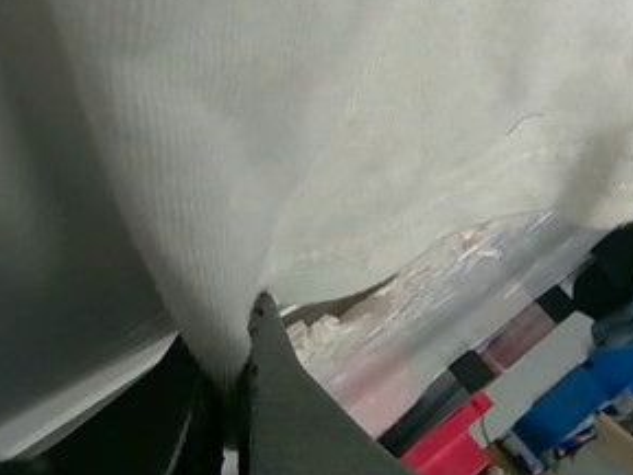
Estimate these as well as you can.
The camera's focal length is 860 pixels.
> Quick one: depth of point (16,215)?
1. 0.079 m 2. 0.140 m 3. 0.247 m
1. 0.079 m
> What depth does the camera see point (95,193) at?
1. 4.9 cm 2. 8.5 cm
2. 8.5 cm
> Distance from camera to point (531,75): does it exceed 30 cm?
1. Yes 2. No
2. No
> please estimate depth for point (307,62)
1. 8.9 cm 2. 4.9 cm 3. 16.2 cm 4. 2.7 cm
1. 8.9 cm
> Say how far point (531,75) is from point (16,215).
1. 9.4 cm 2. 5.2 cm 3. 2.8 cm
1. 9.4 cm
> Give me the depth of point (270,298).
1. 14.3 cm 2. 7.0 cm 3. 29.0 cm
1. 14.3 cm
